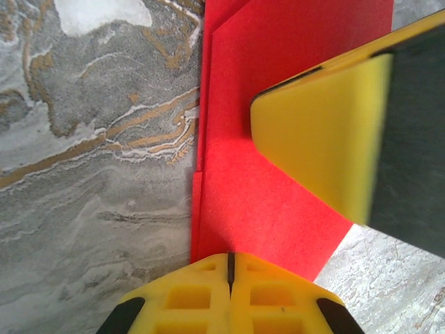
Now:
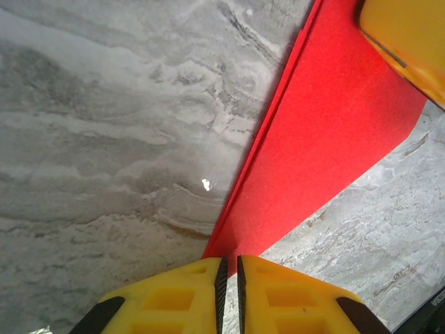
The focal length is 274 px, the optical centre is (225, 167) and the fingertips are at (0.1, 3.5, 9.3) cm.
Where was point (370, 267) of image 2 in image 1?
[394, 307]
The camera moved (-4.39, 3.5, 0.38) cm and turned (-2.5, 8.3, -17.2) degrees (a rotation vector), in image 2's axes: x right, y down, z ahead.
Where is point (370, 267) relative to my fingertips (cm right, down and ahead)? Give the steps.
Same point in image 1: (394, 307)
Lens distortion: small
Corrected for the turn = (394, 307) rotated by (2.5, -8.3, 17.2) degrees = (299, 318)
Parallax in x = 299 − 370 = -71 px
Pixels from centre = 299 − 225 = 74 px
Depth = (focal length × move right − pixels from centre × move ahead) ÷ parallax = (274 × (-4.39) − 74 × 0.38) ÷ (-71) = (-1202.86 − 28.12) ÷ (-71) = -1230.98 ÷ (-71) = 17.3 cm
Right of the camera = (x − centre x) × depth ÷ focal length = (370 − 225) × 17.3 ÷ 274 = 9.2 cm
Down from the camera = (y − centre y) × depth ÷ focal length = (267 − 167) × 17.3 ÷ 274 = 6.3 cm
Offset = (right, down, depth) − fingertips = (9.2, 6.3, 17.3) − (0.1, 3.5, 9.3) = (9.1, 2.8, 8.0) cm
Would closing now pinch that exact spot? no
